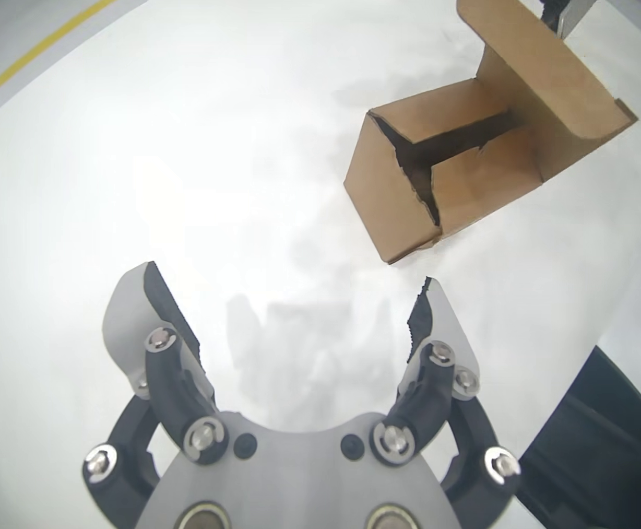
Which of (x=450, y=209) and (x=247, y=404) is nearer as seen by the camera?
(x=450, y=209)

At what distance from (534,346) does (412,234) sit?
0.153 m

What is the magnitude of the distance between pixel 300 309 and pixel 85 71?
0.332 m

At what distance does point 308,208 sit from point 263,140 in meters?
0.077

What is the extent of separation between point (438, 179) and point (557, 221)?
0.606 feet

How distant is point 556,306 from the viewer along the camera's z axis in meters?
0.214

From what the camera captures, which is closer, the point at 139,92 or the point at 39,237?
the point at 39,237

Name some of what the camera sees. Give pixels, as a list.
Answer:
- carton [441, 168]

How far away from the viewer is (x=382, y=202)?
17.4cm

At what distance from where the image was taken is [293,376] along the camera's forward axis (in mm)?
185

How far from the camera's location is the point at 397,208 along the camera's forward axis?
162 millimetres

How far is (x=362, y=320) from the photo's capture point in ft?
0.650

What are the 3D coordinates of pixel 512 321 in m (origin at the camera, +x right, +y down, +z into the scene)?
(0.157, 0.047, 0.208)

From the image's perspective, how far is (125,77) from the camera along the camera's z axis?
22.8 cm

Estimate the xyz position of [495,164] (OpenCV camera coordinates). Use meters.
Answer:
(0.097, -0.055, 0.142)

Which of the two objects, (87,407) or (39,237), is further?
(39,237)

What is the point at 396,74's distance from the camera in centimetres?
25.4

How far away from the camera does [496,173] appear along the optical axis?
14.2cm
